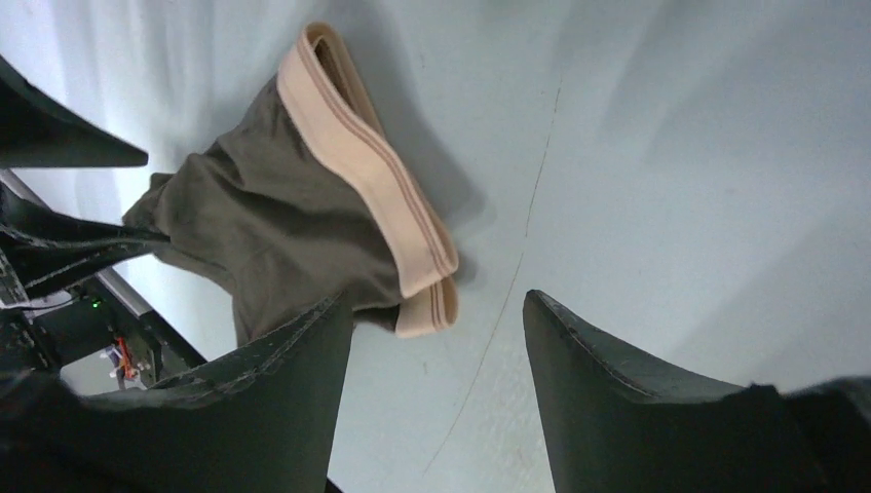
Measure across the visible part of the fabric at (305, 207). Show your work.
Physical size ≈ 16.3 cm
Opposite edges: (232, 130), (425, 333)
Size in pixels = √((425 − 232)² + (333 − 130)²) = 280 px
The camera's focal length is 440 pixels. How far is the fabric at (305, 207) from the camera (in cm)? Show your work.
Depth = focal length × physical size / size in pixels = 440 × 16.3 / 280 = 25.6 cm
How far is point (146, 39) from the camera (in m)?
0.311
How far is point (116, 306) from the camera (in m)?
0.504
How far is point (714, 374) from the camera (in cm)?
17.4
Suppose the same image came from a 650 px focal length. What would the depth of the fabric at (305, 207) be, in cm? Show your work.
Depth = focal length × physical size / size in pixels = 650 × 16.3 / 280 = 37.8 cm
